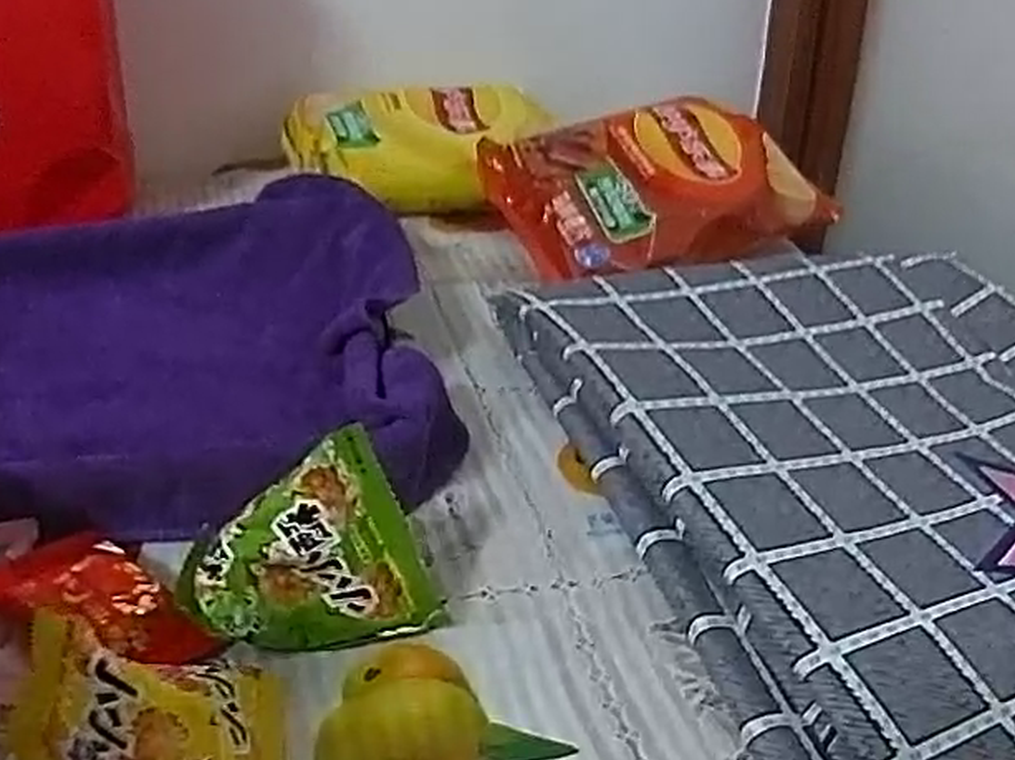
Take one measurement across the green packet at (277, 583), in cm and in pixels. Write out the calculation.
Physical size ≈ 7.1 cm
Edges: (200, 622), (408, 518)
Size in the image = √((408 − 200)² + (622 − 518)²) = 233 px
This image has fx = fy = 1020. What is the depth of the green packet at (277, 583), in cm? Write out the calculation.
Distance from the camera = focal length × physical size ÷ size in the image = 1020 × 7.1 ÷ 233 = 31.1 cm
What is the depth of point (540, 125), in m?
0.595
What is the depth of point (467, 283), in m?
0.517
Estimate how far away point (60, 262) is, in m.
0.505
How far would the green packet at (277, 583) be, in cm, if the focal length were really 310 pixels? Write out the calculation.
Distance from the camera = focal length × physical size ÷ size in the image = 310 × 7.1 ÷ 233 = 9.4 cm
